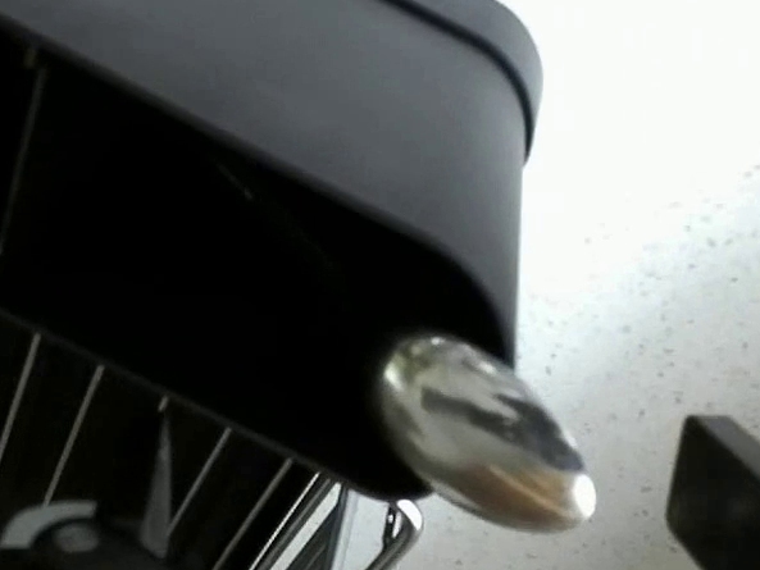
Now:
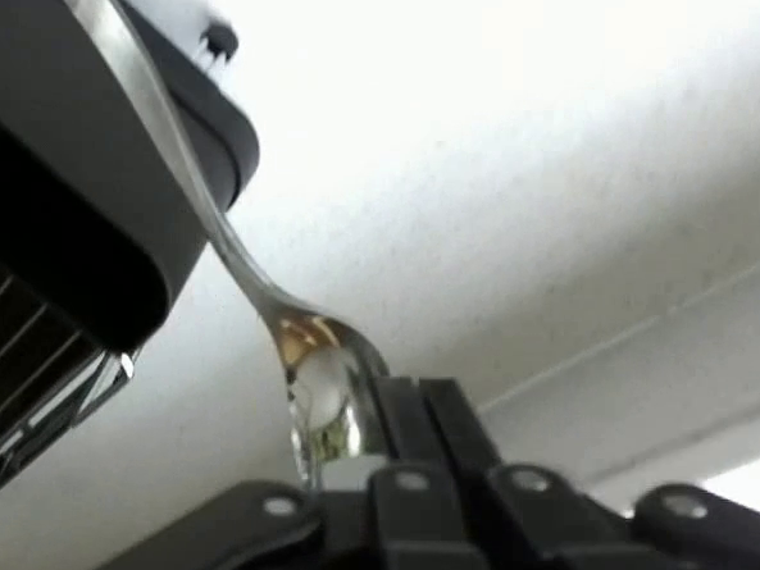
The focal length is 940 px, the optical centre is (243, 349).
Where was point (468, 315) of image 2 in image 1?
out of view
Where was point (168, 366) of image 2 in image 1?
hidden
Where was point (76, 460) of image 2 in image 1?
out of view
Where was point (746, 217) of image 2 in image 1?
out of view
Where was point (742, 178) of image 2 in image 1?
out of view
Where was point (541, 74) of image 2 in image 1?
out of view
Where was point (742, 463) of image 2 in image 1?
out of view
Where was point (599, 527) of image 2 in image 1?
on the gripper
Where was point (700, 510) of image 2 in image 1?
on the gripper
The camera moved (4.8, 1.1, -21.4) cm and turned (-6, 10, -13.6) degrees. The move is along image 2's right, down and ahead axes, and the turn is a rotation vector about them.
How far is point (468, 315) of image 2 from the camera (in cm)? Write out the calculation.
Match in image 1: out of view, so can't triangulate
Estimated depth ≈ 58.2 cm
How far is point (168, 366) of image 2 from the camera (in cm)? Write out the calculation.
Match in image 1: hidden, so can't triangulate
Estimated depth ≈ 67.8 cm
